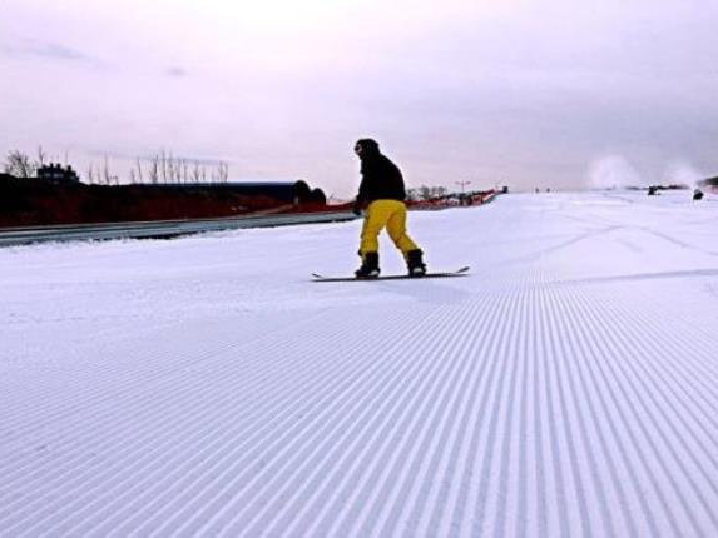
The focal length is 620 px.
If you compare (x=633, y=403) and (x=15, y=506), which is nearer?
(x=15, y=506)

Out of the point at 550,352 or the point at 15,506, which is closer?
the point at 15,506

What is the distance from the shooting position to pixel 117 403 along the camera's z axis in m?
3.07

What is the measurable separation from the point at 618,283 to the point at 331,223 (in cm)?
2183

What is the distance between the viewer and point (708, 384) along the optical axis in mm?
3202

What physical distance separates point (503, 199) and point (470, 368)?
59.7 metres

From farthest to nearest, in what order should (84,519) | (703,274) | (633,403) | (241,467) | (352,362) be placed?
(703,274) → (352,362) → (633,403) → (241,467) → (84,519)

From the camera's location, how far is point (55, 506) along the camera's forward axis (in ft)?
6.66

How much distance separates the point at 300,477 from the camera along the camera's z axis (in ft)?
7.26

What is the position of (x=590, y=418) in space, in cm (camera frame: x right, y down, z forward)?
(104, 67, 272)

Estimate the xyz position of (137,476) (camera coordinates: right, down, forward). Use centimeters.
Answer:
(-79, 74, 223)

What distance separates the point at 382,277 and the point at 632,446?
634 cm

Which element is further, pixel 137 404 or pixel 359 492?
pixel 137 404

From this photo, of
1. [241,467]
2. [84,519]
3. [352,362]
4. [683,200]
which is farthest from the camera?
[683,200]

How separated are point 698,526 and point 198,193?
191 ft

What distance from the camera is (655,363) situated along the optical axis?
12.0ft

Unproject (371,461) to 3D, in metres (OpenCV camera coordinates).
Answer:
(0.05, 0.73, 2.34)

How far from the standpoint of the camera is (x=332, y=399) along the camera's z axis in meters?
3.11

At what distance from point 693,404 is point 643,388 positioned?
30 cm

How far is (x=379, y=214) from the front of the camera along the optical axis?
8722 mm

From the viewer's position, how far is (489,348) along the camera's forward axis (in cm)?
416

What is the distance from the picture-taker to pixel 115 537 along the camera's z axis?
1.84 m

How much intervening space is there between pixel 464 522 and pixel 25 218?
4007 cm
